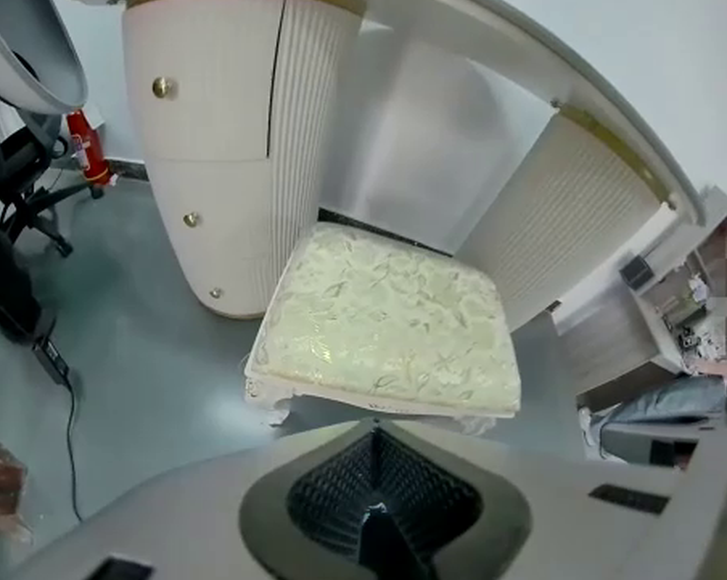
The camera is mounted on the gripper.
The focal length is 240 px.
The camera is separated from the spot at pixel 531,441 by 69.1 centimetres.
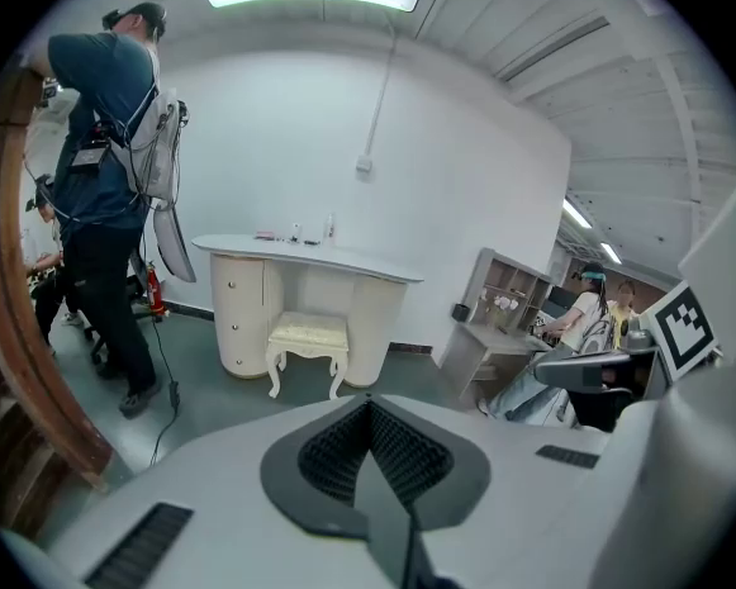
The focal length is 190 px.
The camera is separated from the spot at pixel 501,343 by 122.1 centimetres.
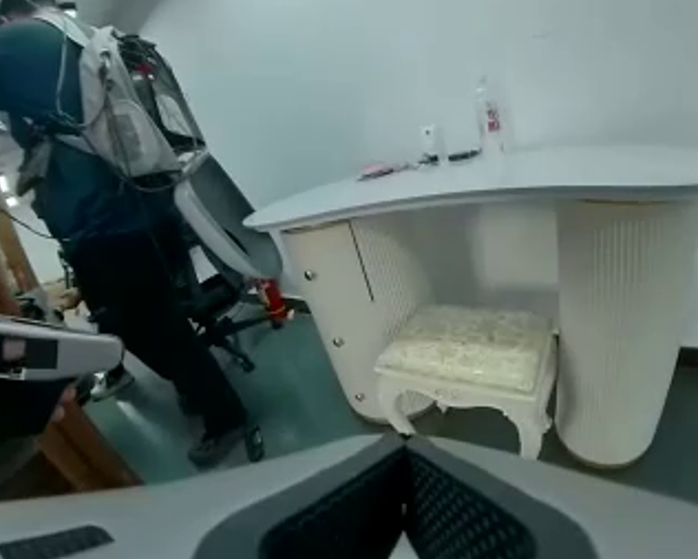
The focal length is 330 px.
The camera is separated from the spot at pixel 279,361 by 162.2 centimetres.
